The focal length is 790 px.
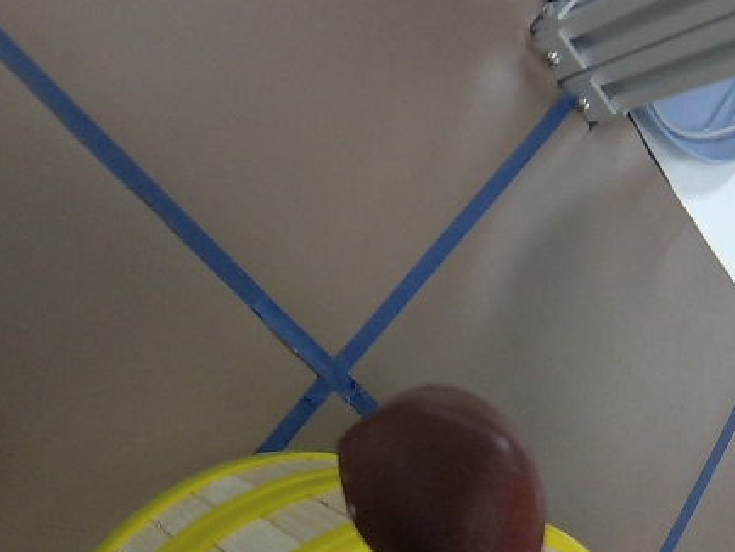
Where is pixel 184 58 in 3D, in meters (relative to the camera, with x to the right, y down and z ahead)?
(-0.077, -0.091, 0.335)

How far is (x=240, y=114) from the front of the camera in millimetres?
345

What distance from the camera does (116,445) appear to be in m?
0.312

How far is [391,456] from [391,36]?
27.9 cm

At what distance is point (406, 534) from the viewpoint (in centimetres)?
14.1

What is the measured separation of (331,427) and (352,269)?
0.074 meters

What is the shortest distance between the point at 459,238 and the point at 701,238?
0.184m

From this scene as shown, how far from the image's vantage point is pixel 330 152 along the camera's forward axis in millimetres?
365

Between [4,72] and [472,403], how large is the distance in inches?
9.34

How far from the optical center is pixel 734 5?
1.126ft

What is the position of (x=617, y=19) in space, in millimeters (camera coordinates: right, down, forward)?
(124, -127, 391)

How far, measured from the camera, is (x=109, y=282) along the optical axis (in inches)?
12.41

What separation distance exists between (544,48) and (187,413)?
0.269 metres

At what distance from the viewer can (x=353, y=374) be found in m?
0.365

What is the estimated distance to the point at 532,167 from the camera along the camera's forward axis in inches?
16.64

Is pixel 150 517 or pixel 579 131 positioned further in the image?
pixel 579 131

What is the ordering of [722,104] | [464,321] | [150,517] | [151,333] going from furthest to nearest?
[722,104]
[464,321]
[151,333]
[150,517]

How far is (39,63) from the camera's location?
30.7 cm

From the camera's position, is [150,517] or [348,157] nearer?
[150,517]

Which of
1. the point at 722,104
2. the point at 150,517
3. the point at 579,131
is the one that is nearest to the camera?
the point at 150,517

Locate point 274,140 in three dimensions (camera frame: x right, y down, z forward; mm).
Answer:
(-41, -60, 352)

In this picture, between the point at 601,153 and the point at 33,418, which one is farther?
the point at 601,153

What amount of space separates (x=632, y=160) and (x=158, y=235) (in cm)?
28.0
